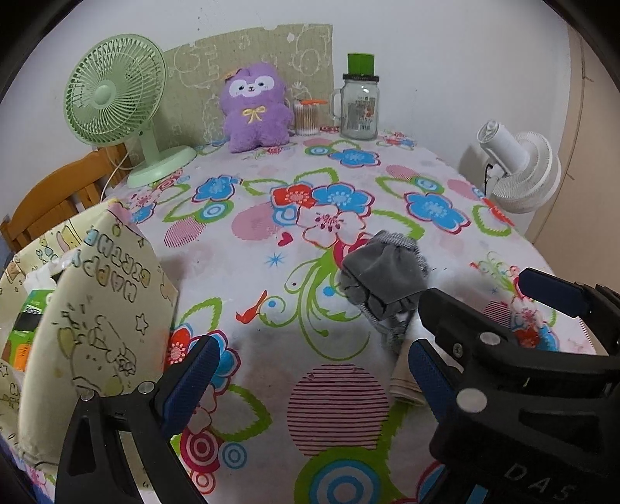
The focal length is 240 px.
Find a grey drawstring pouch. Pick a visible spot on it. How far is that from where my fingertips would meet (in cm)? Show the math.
Where the fingertips would meet: at (311, 333), depth ≈ 13.1 cm
Grey drawstring pouch: at (384, 275), depth ≈ 13.8 cm
Forward = object depth - fingertip depth = 13.8 - 13.1 = 0.7 cm
Right of the fingertips ≈ 4.3 cm
Down from the fingertips ≈ -3.2 cm
Straight-line distance = sqrt(forward^2 + right^2 + down^2) = sqrt(0.7^2 + 4.3^2 + (-3.2)^2) = 5.4 cm
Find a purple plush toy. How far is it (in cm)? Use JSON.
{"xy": [259, 118], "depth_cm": 36.7}
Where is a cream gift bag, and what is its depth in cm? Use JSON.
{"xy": [128, 308], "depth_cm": 10.3}
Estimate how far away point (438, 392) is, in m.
0.067
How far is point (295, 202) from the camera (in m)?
0.258
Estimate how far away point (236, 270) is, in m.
0.192
